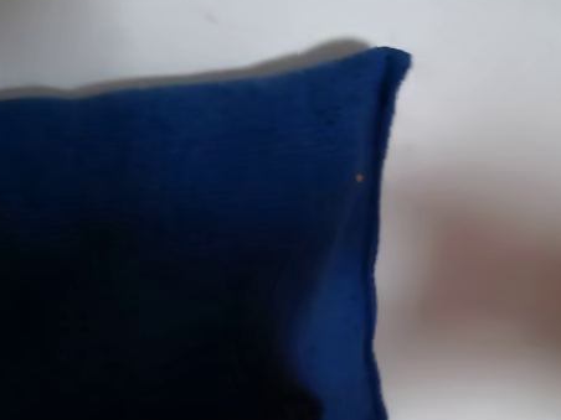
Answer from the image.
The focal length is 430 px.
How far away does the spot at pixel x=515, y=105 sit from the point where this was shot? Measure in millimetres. 117 mm
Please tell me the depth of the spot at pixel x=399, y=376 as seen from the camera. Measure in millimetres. 133 mm
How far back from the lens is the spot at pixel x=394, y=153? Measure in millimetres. 113 mm
